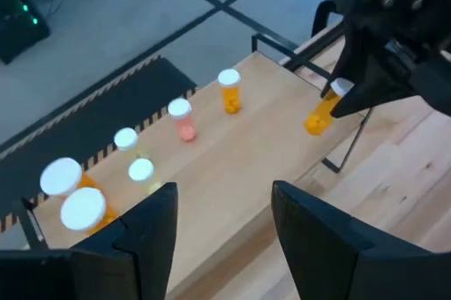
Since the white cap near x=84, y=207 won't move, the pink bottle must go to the left in the image to meet it.
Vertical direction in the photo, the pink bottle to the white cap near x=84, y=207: down.
